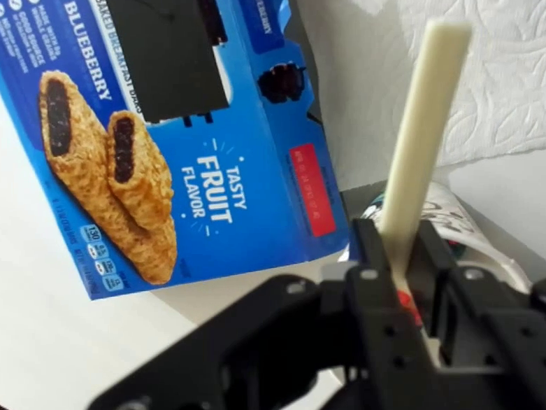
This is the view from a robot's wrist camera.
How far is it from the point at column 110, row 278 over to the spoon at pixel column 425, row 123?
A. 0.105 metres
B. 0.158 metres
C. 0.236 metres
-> C
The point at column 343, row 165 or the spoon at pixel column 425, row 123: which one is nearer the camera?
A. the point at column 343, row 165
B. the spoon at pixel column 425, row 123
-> B
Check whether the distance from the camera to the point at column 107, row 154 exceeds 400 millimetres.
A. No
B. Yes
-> A
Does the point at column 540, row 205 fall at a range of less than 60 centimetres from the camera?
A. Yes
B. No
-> A
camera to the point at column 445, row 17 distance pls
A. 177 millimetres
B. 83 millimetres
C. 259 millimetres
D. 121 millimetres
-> C
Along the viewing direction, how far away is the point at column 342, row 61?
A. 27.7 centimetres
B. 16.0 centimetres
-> A
